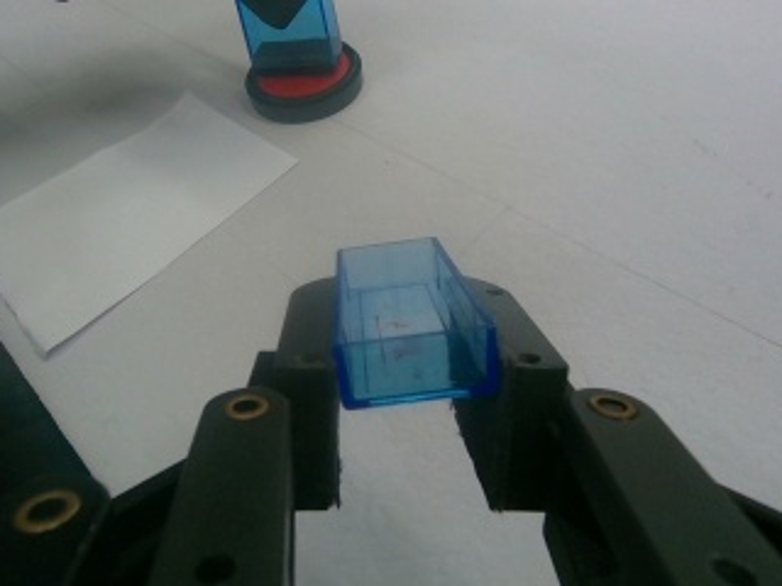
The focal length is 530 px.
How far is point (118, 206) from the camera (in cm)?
28.1
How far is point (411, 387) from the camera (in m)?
0.080
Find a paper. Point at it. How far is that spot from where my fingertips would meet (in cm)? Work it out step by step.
Where the fingertips would meet: pixel (390, 323), depth: about 11.2 cm
Paper: pixel (74, 245), depth: about 26.8 cm
Ahead = object depth - fingertip depth = 26.8 - 11.2 = 15.6 cm
Right of the fingertips: about -14.8 cm
Down from the fingertips: about -3.0 cm
Straight-line distance = sqrt(ahead^2 + right^2 + down^2) = sqrt(15.6^2 + (-14.8)^2 + (-3.0)^2) = 21.7 cm
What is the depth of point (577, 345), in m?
0.198
